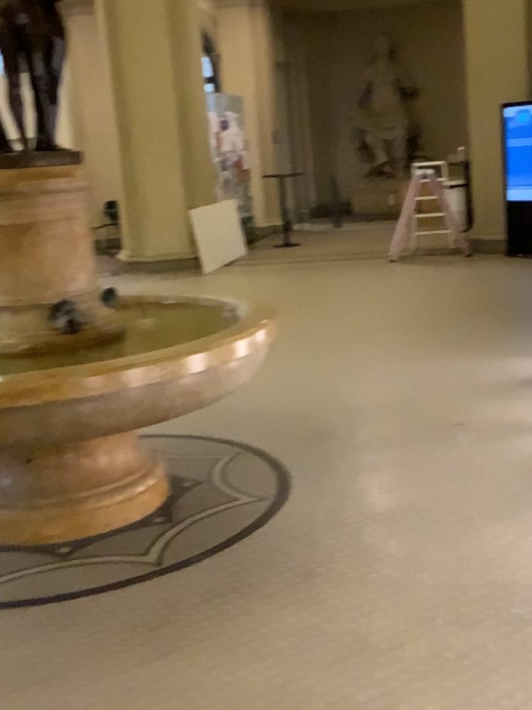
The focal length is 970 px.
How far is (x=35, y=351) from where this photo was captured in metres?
4.11

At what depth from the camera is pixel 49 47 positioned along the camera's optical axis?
408 centimetres

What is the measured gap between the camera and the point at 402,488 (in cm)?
420

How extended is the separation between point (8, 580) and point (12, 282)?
1.20 m

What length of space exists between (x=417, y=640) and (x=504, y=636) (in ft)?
0.86

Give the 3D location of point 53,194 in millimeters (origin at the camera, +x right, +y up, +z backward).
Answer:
(-871, 660, -4018)

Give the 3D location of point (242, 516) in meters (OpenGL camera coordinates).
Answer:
(-0.09, -0.66, -4.06)

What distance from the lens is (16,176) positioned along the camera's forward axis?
3.98 metres

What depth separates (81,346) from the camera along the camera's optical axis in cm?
420

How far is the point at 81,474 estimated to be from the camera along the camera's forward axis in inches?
167

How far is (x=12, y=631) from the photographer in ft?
10.8

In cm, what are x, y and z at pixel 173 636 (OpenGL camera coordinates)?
(-29, -88, -316)

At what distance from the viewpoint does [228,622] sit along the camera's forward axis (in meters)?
3.21

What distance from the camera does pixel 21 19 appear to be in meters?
4.01
